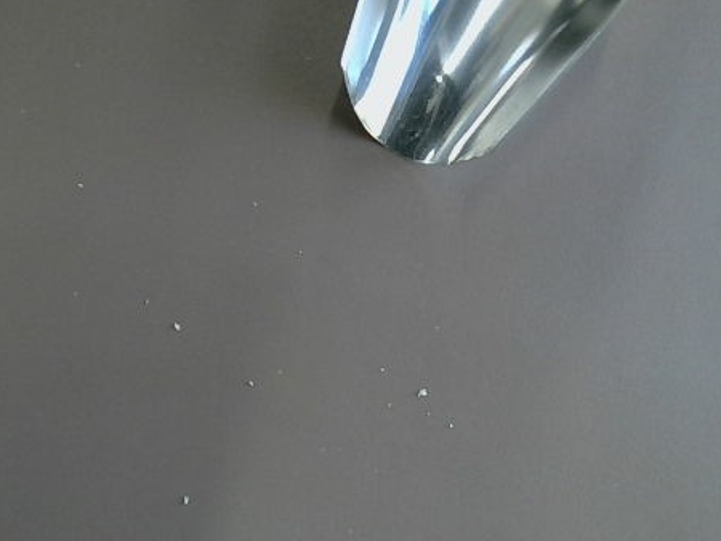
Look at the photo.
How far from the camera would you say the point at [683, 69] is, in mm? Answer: roughly 319 mm
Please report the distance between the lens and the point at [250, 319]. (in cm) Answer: roughly 30.0 cm
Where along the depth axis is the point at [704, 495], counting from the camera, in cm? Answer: roughly 30.5 cm
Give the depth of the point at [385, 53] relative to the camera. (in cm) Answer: roughly 29.2 cm
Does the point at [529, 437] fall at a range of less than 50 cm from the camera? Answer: yes
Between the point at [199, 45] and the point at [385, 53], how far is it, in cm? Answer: roughly 7.7 cm
